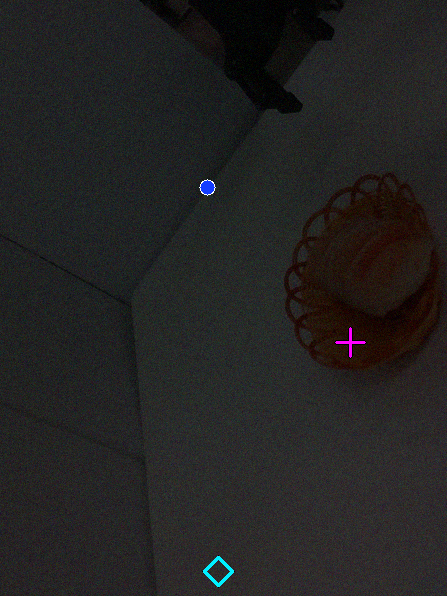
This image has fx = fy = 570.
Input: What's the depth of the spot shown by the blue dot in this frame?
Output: It's about 0.93 m away.
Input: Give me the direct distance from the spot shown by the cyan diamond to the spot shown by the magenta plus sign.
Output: It comes to 0.20 m.
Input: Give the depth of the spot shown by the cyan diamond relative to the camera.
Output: That's 0.44 m.
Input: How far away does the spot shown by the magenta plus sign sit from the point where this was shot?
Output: 0.41 m, roughly.
